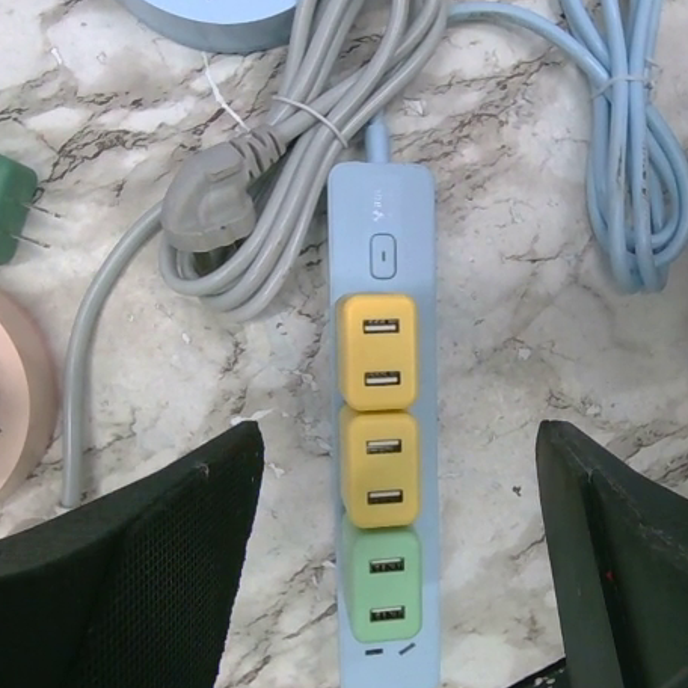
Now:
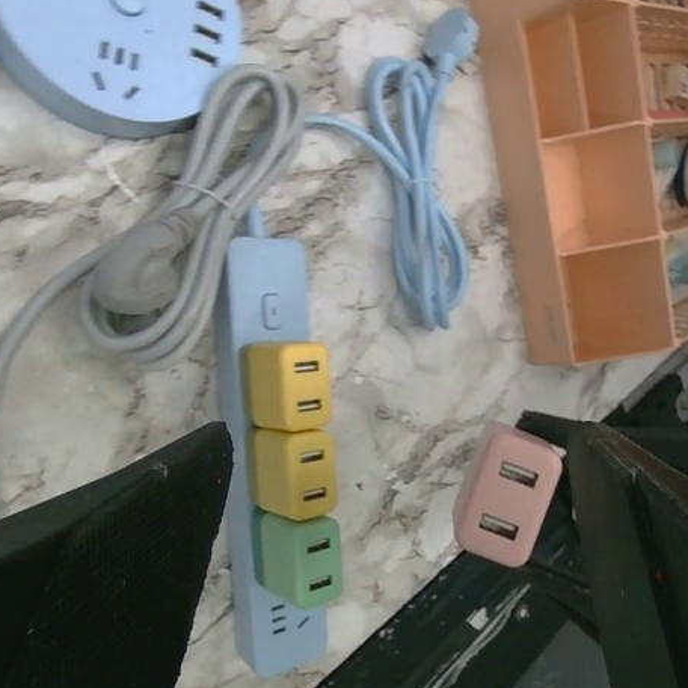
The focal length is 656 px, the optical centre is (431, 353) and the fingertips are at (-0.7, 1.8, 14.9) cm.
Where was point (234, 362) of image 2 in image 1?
[331, 318]
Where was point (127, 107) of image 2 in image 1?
[212, 8]
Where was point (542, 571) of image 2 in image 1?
out of view
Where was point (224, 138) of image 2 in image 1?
[322, 37]
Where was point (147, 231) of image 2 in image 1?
[210, 152]
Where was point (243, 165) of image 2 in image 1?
[355, 72]
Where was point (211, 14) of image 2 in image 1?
out of view
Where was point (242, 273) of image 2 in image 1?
[345, 207]
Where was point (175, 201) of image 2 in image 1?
[267, 119]
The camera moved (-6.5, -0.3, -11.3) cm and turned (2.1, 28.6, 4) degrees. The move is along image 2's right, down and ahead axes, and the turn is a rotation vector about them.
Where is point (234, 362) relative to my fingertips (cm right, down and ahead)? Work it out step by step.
In image 1: (331, 318)
Lens distortion: small
Without the rotation = (331, 318) rotated by (-2.1, -28.6, -4) degrees = (-70, 359)
Disparity in x = -70 - 234 = -304 px
Pixels from centre = -70 - 431 = -501 px
Depth = (focal length * move right - pixels from centre * move ahead) / disparity = (656 * (-6.5) - (-501) * (-11.3)) / (-304) = (-4264 - 5661.3) / (-304) = -9925.3 / (-304) = 32.6 cm
Right of the camera = (x - centre x) * depth / focal length = (234 - 431) * 32.6 / 656 = -9.8 cm
Down from the camera = (y - centre y) * depth / focal length = (362 - 353) * 32.6 / 656 = 0.4 cm
Offset = (right, down, depth) - fingertips = (-9.8, 0.4, 32.6) - (-0.7, 1.8, 14.9) = (-9.1, -1.4, 17.7) cm
Between the fingers? no
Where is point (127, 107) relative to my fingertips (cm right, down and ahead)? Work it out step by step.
In image 1: (212, 8)
Lens distortion: small
Without the rotation = (212, 8) rotated by (-2.1, -28.6, -4) degrees = (-299, -56)
Disparity in x = -299 - 127 = -426 px
Pixels from centre = -299 - 431 = -730 px
Depth = (focal length * move right - pixels from centre * move ahead) / disparity = (656 * (-6.5) - (-730) * (-11.3)) / (-426) = (-4264 - 8249) / (-426) = -12513 / (-426) = 29.4 cm
Right of the camera: about -13.7 cm
Down from the camera: about -11.1 cm
Offset = (right, down, depth) - fingertips = (-13.7, -11.1, 29.4) - (-0.7, 1.8, 14.9) = (-13.0, -12.9, 14.5) cm
Between the fingers? no
